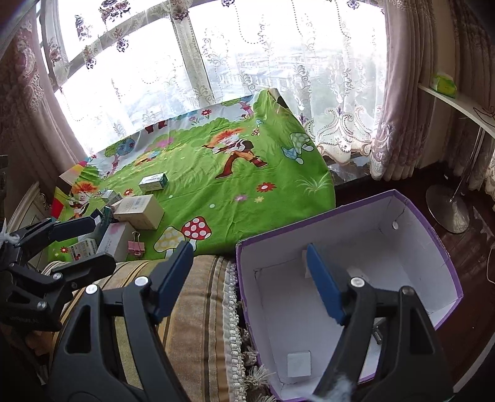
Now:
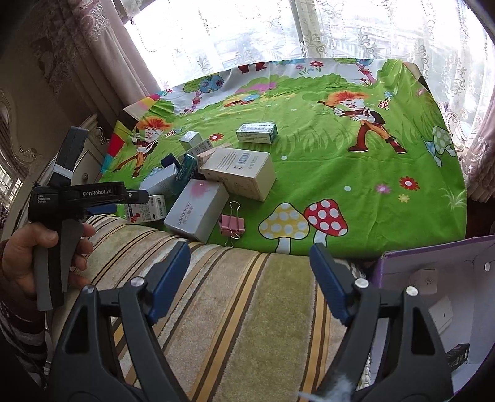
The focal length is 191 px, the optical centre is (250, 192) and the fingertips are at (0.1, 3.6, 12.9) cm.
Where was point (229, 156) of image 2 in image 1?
[130, 202]
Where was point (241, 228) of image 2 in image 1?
[142, 248]
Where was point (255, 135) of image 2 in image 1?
[151, 184]
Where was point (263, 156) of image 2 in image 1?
[149, 197]
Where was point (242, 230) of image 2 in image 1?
[143, 250]
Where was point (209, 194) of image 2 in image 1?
[120, 230]
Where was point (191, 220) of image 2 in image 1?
[110, 249]
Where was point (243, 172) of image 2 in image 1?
[137, 210]
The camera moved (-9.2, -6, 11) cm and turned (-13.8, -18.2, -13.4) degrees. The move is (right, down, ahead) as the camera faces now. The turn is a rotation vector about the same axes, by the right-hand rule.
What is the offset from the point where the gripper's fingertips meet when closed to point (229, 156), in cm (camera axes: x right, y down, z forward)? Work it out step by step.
Same point in image 1: (130, 202)
Lens distortion: too large to triangulate
Depth: about 28.2 cm
Right of the camera = (x - centre x) * depth / focal length = (229 - 250) * 28.2 / 191 = -3.1 cm
Down from the camera = (y - centre y) * depth / focal length = (156 - 192) * 28.2 / 191 = -5.3 cm
Offset = (right, down, depth) - fingertips = (-3.1, -5.3, 28.2) - (0.1, 3.6, 12.9) = (-3.2, -8.9, 15.3) cm
If I closed now, would that point be between the fingertips? no
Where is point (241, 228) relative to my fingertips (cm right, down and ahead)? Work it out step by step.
Same point in image 1: (142, 248)
Lens distortion: too large to triangulate
Depth: about 24.8 cm
Right of the camera: about -1.3 cm
Down from the camera: about 4.8 cm
Offset = (right, down, depth) - fingertips = (-1.3, 4.8, 24.8) - (0.1, 3.6, 12.9) = (-1.4, 1.2, 11.9) cm
If I closed now, would that point be between the fingertips? no
